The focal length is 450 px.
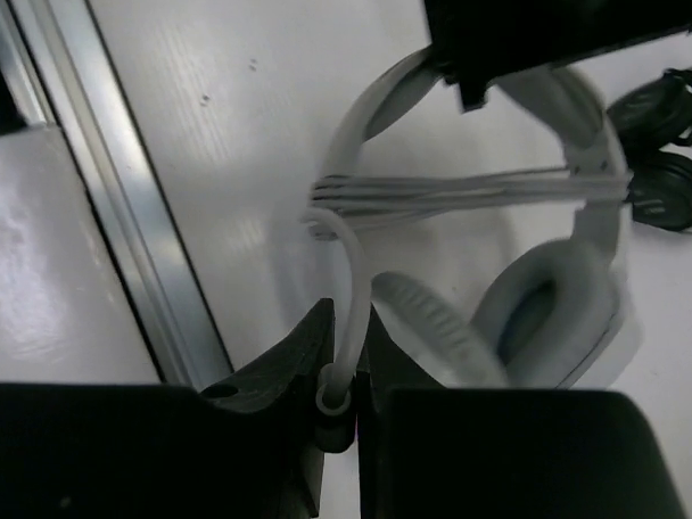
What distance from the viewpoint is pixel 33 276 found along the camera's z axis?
25.9cm

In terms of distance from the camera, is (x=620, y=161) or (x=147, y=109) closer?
(x=620, y=161)

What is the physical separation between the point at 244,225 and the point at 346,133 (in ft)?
0.389

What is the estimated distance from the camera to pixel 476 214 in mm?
353

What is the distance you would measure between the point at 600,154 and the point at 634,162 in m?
0.153

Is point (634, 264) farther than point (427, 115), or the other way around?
point (634, 264)

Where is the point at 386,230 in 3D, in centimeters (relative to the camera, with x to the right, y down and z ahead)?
(3.0, -2.1, 32.9)

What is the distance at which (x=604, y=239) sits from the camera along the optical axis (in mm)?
247

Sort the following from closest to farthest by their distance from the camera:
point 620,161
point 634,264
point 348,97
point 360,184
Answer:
1. point 360,184
2. point 620,161
3. point 348,97
4. point 634,264

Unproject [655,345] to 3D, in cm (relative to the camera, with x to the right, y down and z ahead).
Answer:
(29.1, 8.1, 40.8)

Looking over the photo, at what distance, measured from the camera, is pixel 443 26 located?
16.2cm

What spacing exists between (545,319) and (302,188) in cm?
17.7

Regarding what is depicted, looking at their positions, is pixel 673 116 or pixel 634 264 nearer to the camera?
pixel 673 116

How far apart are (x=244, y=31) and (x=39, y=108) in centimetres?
13.5

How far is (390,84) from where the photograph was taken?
20.4 centimetres

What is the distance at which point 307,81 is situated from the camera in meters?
0.315

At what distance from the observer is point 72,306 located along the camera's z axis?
26.4 centimetres

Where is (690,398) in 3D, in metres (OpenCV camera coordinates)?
(0.335, 0.136, 0.420)

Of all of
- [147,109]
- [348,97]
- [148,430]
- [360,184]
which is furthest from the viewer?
[348,97]

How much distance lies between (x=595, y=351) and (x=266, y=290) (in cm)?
19.8

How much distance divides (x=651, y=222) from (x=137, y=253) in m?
0.413

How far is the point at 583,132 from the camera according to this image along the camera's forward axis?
0.790 feet

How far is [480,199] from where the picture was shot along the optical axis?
0.725 ft
